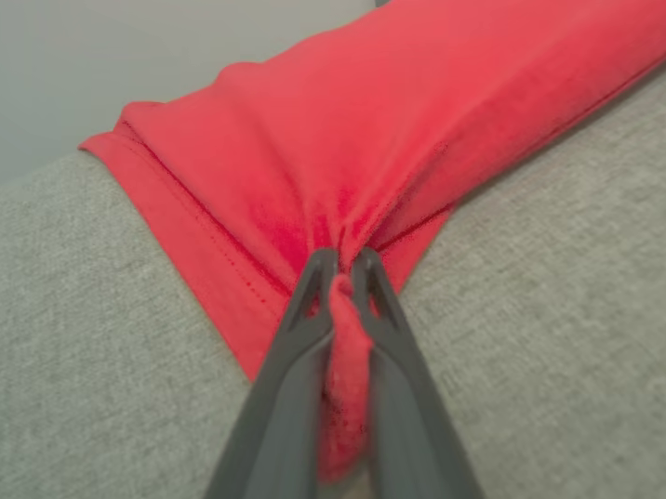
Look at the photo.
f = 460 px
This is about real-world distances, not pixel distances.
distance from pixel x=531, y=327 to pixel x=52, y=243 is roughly 130 millimeters
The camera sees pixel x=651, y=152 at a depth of 108 millimeters.
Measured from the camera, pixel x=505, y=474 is 75 millimeters away.
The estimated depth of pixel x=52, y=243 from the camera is 132 millimeters.
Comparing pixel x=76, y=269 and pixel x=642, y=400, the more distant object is pixel x=76, y=269.
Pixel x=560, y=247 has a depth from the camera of 97 millimeters.
